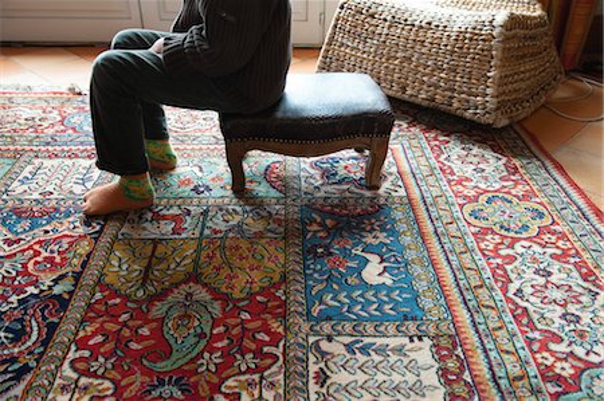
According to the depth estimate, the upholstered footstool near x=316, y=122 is 1.97 metres from the camera.
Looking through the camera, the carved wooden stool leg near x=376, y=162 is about 2.09 metres away.
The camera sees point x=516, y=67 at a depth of 2.45 metres.
